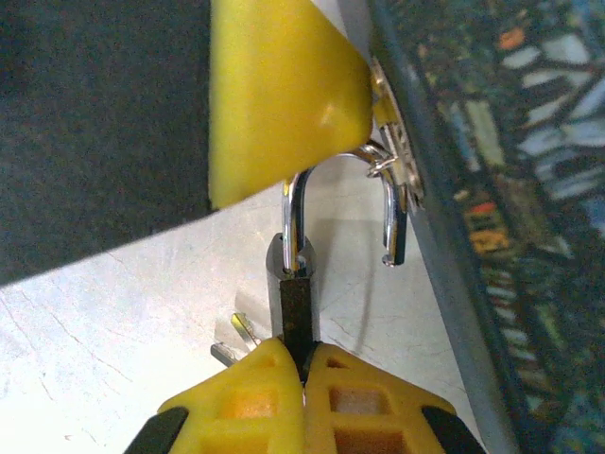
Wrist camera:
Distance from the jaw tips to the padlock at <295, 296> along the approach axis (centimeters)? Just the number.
0.7

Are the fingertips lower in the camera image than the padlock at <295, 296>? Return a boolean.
true

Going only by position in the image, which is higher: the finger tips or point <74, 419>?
the finger tips

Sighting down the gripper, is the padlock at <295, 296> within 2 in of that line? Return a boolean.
true

